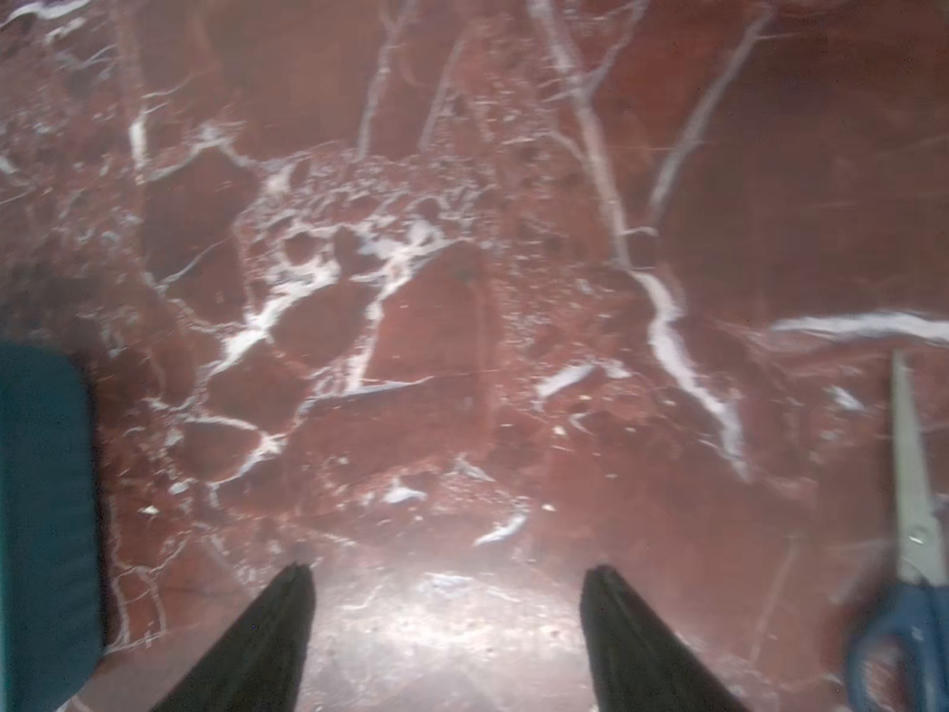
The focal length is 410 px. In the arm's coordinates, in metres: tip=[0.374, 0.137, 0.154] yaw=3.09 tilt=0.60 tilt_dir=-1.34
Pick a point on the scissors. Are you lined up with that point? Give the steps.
Scissors: at (916, 607)
Going straight down, the gripper lands at: (493, 480)
Error right in the picture ≈ 0.190 m
Error up in the picture ≈ -0.043 m
Picture right, in the arm's axes = (cos(yaw), sin(yaw)) = (cos(3.09), sin(3.09)) = (-0.999, 0.052)
Picture up, in the arm's axes = (-sin(yaw), cos(yaw)) = (-0.052, -0.999)
Move = error right × picture right + error up × picture up = 0.190 × (-0.999, 0.052) + (-0.043) × (-0.052, -0.999) = (-0.188, 0.053) m
New position = tip + move = (0.374, 0.137) + (-0.188, 0.053) = (0.186, 0.190) m
Length of the move = √((-0.188)² + 0.053²) = 0.195 m
Lined up (within 0.02 m)? 0.195 ≥ 0.02, so no
